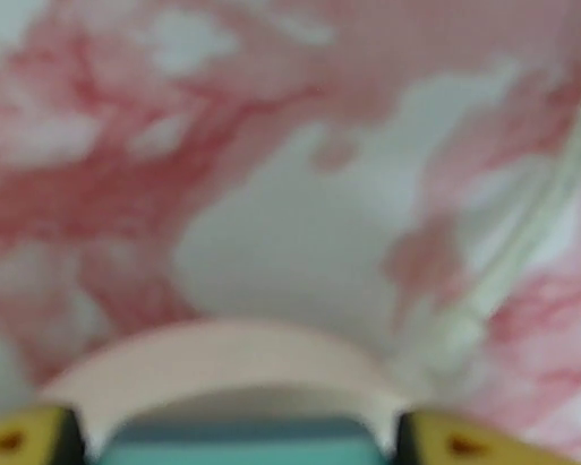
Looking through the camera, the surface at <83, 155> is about 6 in away.
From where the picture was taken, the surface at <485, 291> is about 6 in away.
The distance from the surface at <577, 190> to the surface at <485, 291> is 1 in.
